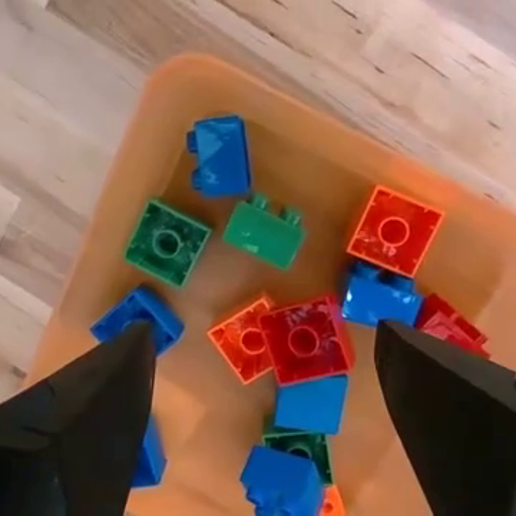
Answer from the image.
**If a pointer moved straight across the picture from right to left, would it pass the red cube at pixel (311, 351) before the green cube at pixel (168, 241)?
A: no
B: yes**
B: yes

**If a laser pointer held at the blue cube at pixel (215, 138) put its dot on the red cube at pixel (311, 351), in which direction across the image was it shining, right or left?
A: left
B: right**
B: right

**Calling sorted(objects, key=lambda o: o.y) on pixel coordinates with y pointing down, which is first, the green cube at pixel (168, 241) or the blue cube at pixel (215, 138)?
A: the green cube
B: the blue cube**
B: the blue cube

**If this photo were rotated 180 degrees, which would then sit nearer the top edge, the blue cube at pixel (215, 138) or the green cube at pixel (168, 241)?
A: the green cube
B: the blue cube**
A: the green cube

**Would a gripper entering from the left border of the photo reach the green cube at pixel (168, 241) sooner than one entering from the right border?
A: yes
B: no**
A: yes

